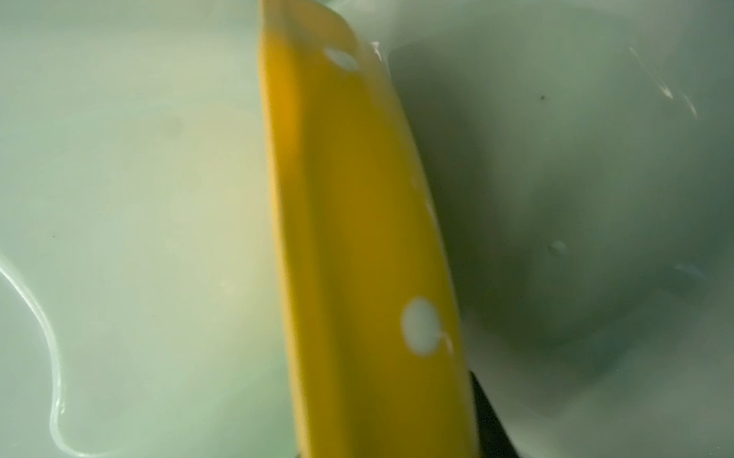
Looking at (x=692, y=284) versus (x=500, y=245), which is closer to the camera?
(x=692, y=284)

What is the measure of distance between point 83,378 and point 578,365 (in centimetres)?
22.0

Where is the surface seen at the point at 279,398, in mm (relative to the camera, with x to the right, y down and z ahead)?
(-48, 89, 216)

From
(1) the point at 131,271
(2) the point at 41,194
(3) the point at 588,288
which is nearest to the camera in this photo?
(3) the point at 588,288

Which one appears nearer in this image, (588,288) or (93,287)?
(588,288)

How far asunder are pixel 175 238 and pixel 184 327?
46mm

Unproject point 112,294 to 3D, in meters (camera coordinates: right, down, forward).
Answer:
(-0.124, 0.028, 0.187)

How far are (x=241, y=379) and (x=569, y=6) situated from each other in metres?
0.23

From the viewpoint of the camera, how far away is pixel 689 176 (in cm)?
7.8

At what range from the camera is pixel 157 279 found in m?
0.20

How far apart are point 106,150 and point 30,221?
4.0 centimetres

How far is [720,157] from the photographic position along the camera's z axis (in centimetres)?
7.3

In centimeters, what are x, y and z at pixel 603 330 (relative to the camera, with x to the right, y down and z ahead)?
(7.5, 3.0, 10.9)

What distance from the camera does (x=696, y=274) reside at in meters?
0.09

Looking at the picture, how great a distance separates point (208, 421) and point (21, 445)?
0.248ft

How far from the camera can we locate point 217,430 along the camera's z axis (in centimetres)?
20.8

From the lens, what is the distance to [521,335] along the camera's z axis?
13.5cm

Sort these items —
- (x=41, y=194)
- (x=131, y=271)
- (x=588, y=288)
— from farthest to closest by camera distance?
(x=131, y=271)
(x=41, y=194)
(x=588, y=288)

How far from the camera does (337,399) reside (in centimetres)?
5.8

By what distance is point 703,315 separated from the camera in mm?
87

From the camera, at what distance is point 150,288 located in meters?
0.19

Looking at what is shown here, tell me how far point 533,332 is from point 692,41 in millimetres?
97

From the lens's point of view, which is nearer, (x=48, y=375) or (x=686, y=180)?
(x=686, y=180)
